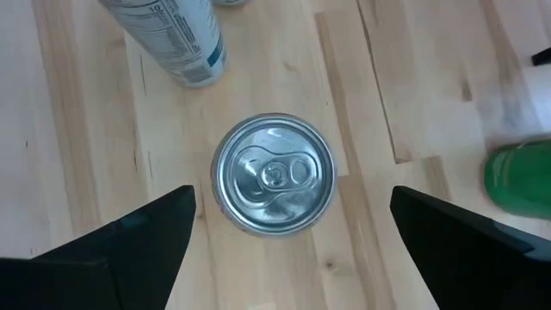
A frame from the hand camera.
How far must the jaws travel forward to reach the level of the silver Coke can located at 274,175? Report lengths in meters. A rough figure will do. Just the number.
0.02

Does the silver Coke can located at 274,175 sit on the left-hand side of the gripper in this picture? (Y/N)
Y.

